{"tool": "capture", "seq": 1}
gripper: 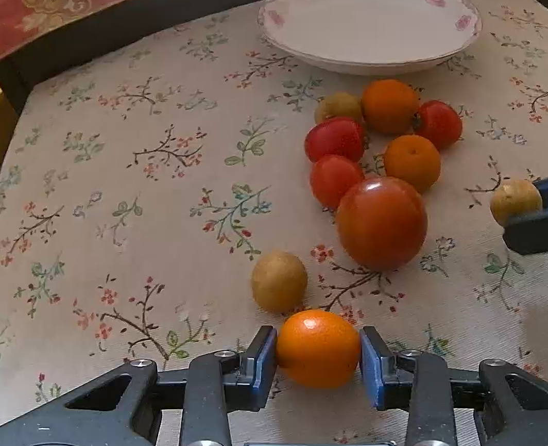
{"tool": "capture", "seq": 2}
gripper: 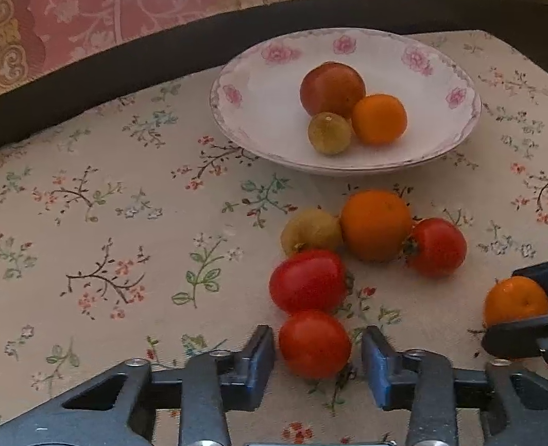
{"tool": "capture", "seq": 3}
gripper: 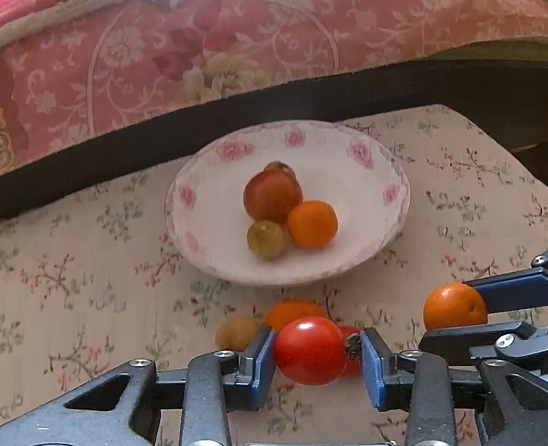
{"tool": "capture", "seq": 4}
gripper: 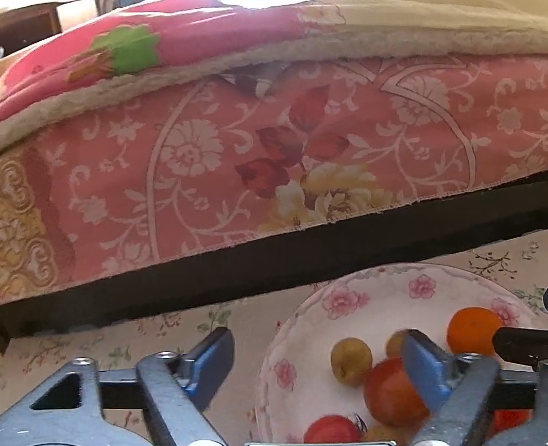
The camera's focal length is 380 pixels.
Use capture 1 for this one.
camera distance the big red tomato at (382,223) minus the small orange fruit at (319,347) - 0.030 m
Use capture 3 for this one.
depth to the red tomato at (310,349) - 0.134 m
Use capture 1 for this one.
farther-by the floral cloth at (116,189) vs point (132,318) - 0.054 m
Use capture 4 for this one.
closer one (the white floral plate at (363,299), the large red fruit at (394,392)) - the large red fruit
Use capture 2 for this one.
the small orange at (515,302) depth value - 0.136 m
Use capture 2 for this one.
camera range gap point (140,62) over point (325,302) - 0.150 m
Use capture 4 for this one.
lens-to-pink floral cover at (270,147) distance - 0.260 m
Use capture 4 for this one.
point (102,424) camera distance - 0.063 m
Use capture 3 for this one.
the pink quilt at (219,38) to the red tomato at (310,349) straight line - 0.302 m
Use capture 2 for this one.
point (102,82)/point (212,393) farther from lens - point (102,82)
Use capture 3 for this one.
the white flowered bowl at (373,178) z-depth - 0.299 m
